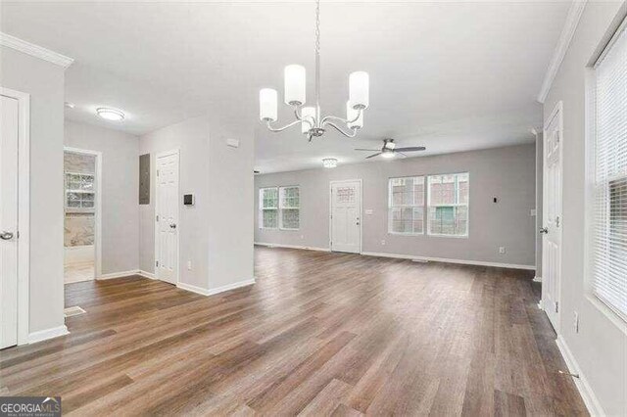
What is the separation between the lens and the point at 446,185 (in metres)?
6.68

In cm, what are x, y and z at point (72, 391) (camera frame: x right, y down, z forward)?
(-158, 119, 181)

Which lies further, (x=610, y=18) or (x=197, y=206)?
(x=197, y=206)

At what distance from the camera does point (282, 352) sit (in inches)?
91.8

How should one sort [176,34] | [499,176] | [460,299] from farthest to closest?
1. [499,176]
2. [460,299]
3. [176,34]

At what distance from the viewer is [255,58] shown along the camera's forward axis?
8.27 feet

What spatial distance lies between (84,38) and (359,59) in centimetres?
230

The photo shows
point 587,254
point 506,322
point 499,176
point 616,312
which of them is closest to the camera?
point 616,312

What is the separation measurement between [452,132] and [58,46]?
5.26m

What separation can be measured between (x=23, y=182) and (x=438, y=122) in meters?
4.99

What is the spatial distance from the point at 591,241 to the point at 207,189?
399 cm

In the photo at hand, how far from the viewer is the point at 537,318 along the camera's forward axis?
3082 mm

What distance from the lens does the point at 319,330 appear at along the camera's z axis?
2.78 meters

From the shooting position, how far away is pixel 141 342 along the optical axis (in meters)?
2.50

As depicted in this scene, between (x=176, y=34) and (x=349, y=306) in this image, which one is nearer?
(x=176, y=34)

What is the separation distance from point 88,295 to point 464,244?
7066 millimetres

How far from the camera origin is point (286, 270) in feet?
18.6

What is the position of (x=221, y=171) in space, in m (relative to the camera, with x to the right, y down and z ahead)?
(-1.37, -0.55, 4.14)

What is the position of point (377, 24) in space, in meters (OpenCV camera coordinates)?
(0.48, -1.36, 2.06)

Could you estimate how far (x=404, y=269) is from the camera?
18.7 feet

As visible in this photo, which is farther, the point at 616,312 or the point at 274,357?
the point at 274,357

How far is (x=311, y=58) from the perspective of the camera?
251cm

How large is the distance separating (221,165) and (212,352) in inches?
104
